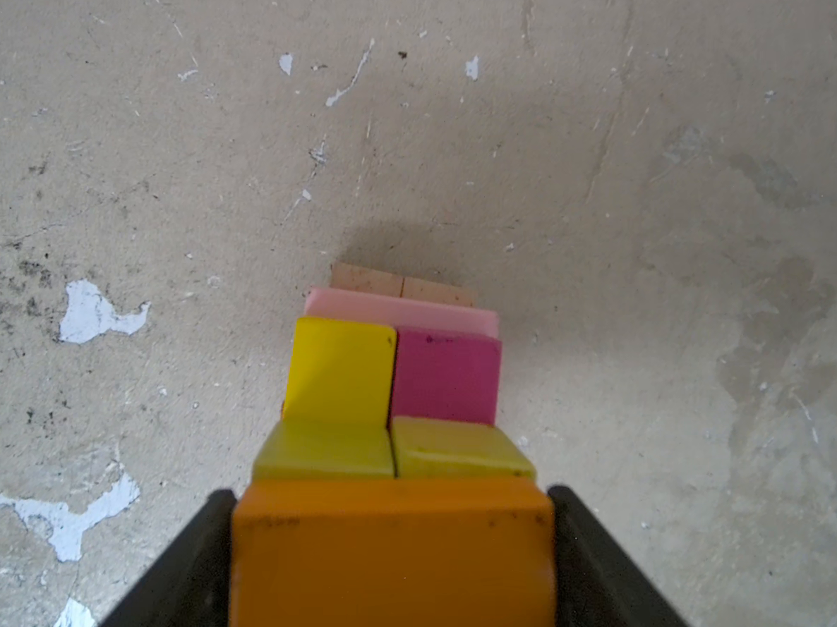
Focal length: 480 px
Q: Is the orange block @ x=401, y=573 less than 3 cm from the gripper's fingertips?
A: Yes
